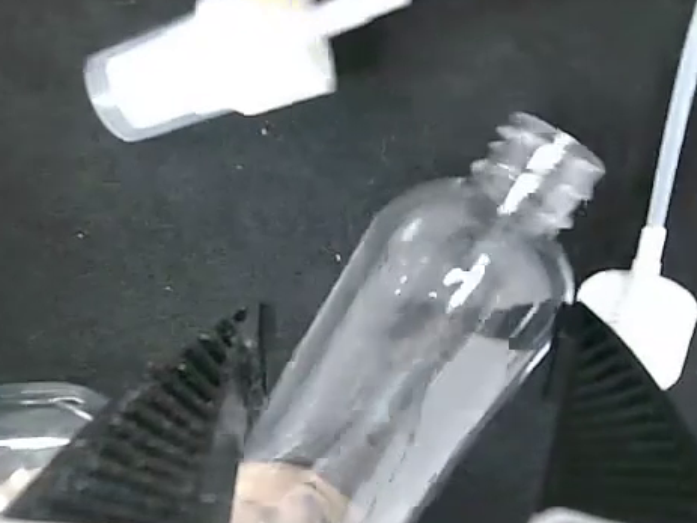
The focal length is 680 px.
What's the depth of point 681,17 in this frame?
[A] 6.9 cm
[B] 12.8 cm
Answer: [B]
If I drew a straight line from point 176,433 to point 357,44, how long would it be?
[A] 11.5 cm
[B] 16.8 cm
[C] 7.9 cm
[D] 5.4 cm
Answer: [C]
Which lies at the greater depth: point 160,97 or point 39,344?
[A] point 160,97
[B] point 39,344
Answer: [B]
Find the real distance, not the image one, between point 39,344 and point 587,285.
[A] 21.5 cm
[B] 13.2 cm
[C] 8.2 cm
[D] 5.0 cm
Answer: [B]
